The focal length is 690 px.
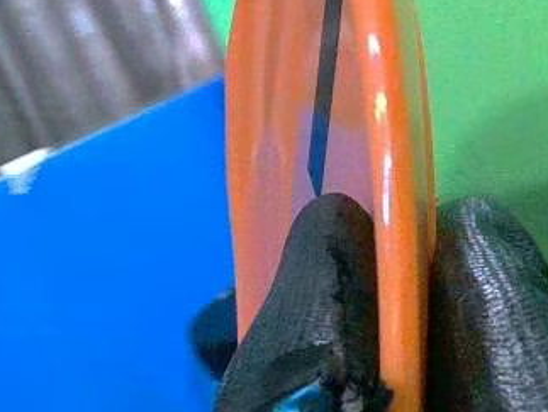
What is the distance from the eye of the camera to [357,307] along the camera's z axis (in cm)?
6.7

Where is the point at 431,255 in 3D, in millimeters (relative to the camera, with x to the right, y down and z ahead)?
(18, 5, 76)

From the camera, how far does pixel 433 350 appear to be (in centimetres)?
7.0

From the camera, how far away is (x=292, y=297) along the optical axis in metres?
0.069

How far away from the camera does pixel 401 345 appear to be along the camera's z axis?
0.064m

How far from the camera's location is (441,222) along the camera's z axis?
8.0 cm

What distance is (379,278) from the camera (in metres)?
0.066

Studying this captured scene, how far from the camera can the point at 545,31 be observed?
269 millimetres

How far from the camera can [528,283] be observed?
68 millimetres

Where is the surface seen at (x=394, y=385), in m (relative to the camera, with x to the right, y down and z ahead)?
(0.011, 0.016, 0.063)

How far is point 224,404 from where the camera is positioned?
65 mm

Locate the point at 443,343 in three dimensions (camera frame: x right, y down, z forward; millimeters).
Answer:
(17, 14, 68)
